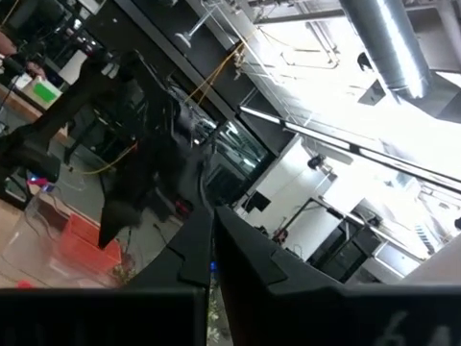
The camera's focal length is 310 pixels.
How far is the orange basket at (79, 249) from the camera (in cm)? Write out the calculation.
Real size: about 15.4 cm
Edge pixels: (63, 232), (120, 259)
Apparent size = sqrt((120 - 63)^2 + (259 - 232)^2) = 63 px
Depth = focal length * real size / apparent size = 310 * 15.4 / 63 = 75.8 cm
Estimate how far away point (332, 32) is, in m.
2.872
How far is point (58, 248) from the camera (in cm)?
69.7
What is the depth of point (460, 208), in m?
3.478
